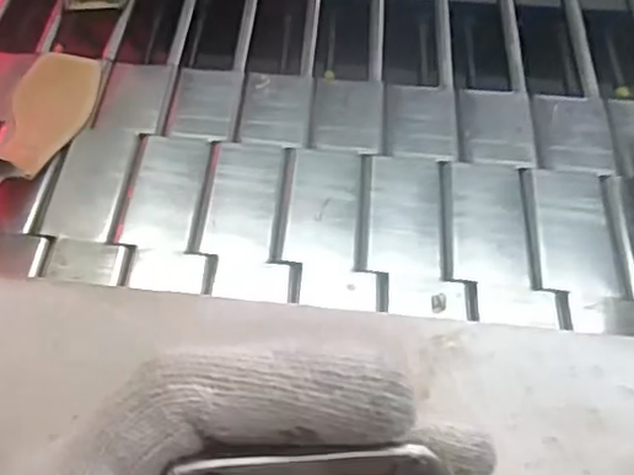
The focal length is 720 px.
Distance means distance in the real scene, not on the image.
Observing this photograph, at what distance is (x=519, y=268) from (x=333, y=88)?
23.9 cm

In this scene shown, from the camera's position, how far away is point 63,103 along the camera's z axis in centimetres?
63.7

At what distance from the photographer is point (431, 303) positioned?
1.804 ft

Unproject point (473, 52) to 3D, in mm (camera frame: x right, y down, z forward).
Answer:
(202, -247, 1087)

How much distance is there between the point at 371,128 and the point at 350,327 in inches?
10.17

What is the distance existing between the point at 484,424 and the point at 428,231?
20.2 cm

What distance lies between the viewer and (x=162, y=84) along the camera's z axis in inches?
26.44

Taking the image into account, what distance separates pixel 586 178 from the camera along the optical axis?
0.658m

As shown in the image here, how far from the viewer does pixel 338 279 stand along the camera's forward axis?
55.3cm

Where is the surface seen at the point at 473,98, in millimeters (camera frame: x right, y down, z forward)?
(133, -120, 708)

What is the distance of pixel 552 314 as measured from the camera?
0.556 m

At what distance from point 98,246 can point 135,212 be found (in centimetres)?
4.4

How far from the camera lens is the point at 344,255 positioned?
1.869 feet

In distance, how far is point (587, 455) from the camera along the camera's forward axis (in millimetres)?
423

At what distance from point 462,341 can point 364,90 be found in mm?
314

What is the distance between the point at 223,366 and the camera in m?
0.154

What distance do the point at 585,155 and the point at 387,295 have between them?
23.9 cm

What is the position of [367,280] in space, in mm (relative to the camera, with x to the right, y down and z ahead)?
(34, 34, 554)
